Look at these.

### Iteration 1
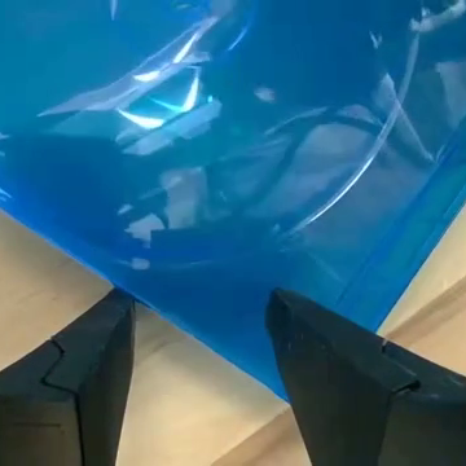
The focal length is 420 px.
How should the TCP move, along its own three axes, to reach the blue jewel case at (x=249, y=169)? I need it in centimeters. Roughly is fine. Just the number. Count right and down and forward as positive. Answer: 1, -3, 3

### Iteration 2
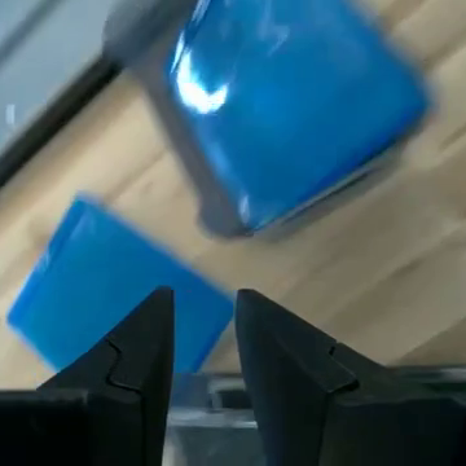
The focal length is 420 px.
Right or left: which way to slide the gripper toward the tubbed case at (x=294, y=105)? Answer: right
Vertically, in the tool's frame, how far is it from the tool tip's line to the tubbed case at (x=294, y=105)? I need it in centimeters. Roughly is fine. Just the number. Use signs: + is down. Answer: -4
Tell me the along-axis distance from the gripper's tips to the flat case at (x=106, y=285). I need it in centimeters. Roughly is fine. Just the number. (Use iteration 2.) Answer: 23
